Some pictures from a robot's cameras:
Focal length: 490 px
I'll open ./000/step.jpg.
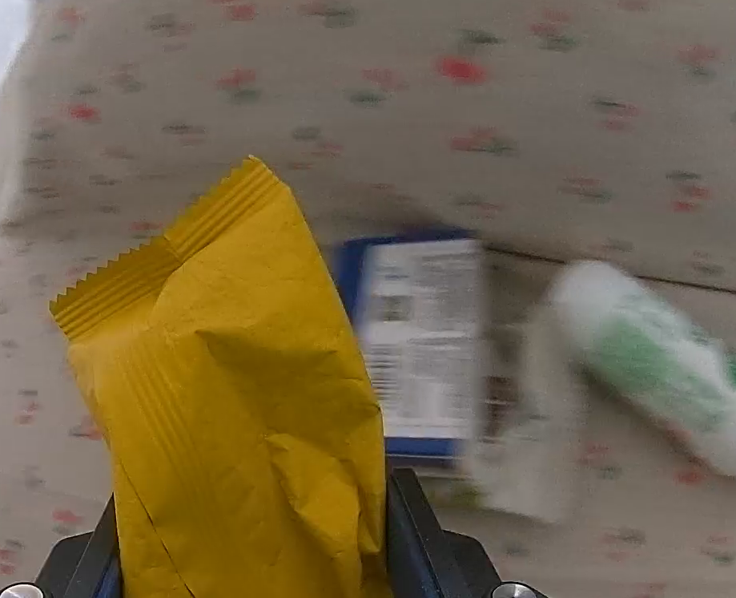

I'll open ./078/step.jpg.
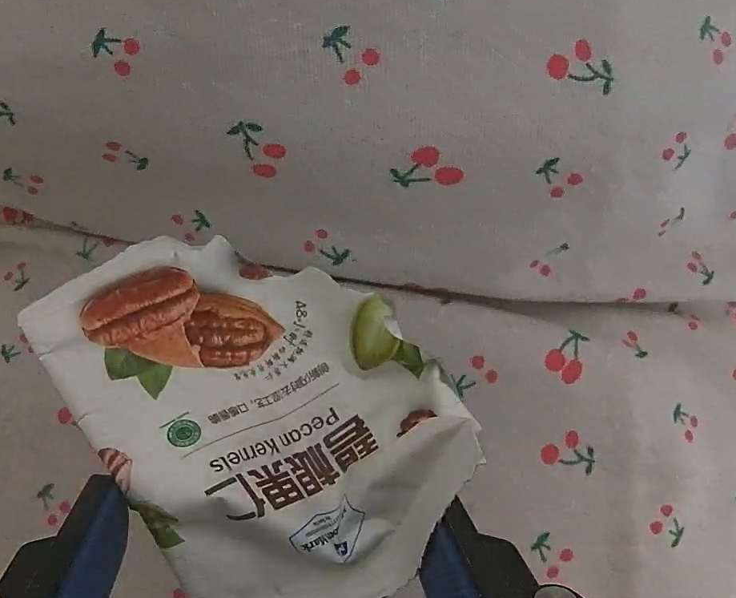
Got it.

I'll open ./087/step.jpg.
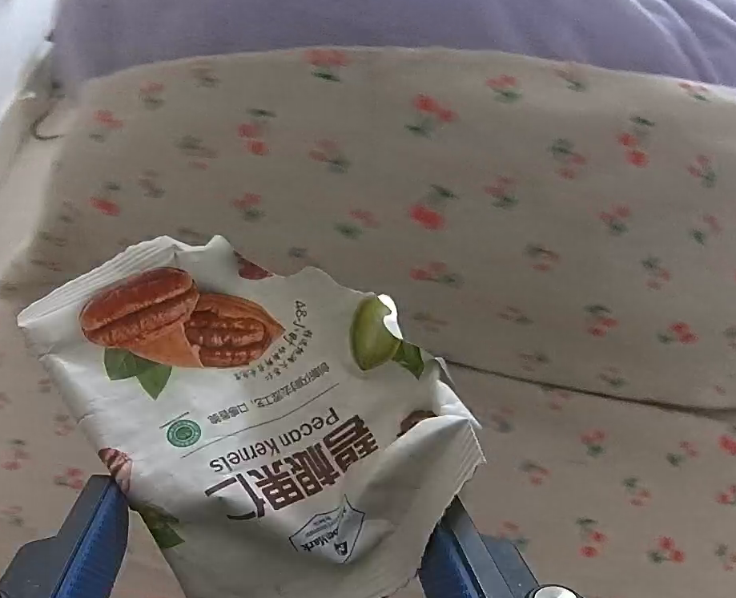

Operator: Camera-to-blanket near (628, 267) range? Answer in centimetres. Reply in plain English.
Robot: The range from the camera to the blanket near (628, 267) is 21.6 centimetres.
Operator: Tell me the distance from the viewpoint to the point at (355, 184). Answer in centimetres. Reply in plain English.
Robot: The point at (355, 184) appears at a camera distance of 21.1 centimetres.
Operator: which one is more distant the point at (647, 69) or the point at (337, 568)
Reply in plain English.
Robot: For the point at (647, 69) versus the point at (337, 568), the deeper object is the point at (647, 69).
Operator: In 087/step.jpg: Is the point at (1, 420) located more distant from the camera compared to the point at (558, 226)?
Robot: yes
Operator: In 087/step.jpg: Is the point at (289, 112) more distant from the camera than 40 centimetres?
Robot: no
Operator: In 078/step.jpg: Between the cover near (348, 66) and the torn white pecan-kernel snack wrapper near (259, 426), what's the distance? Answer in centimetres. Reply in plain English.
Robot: In the real scene, the cover near (348, 66) and the torn white pecan-kernel snack wrapper near (259, 426) are separated by 7.7 centimetres, point to point.
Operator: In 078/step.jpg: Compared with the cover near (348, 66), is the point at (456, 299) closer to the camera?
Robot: no
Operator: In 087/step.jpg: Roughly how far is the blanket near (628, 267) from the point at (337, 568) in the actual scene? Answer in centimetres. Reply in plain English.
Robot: The blanket near (628, 267) and the point at (337, 568) are 17.9 centimetres apart.
